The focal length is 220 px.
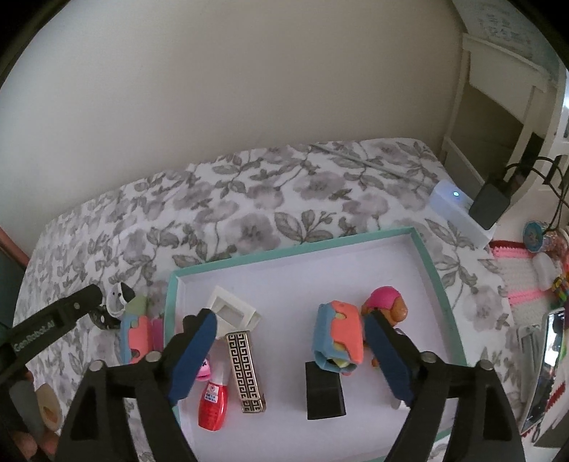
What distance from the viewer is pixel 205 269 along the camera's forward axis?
0.239 m

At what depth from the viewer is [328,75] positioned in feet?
1.077

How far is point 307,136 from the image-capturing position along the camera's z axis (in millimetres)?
422

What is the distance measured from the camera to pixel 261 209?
1.016ft

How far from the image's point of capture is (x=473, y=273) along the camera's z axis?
0.678 ft

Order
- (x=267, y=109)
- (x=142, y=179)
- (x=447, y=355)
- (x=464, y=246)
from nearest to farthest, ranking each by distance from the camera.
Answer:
(x=447, y=355)
(x=464, y=246)
(x=267, y=109)
(x=142, y=179)

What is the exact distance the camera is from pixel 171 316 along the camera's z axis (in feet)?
0.686

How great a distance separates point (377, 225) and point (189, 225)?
257 millimetres

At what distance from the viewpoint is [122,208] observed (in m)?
0.382

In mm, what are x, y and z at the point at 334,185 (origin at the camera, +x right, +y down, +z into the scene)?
(74, -67, 318)

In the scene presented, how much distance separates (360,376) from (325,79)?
1.471 ft

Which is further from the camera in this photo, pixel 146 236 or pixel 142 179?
pixel 142 179

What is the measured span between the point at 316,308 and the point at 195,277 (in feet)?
0.472

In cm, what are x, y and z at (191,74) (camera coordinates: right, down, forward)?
(-17.0, -29.2, 30.6)

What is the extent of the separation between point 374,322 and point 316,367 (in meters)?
0.091

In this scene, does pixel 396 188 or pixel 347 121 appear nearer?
pixel 396 188

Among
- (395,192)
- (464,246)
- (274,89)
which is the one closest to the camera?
(464,246)

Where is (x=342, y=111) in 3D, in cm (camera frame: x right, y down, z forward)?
(11.1, -23.7, 38.3)

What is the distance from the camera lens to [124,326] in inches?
7.68

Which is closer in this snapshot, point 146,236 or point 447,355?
point 447,355

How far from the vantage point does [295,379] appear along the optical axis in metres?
0.175

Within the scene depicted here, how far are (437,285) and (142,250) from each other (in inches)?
15.76

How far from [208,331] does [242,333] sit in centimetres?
9.3
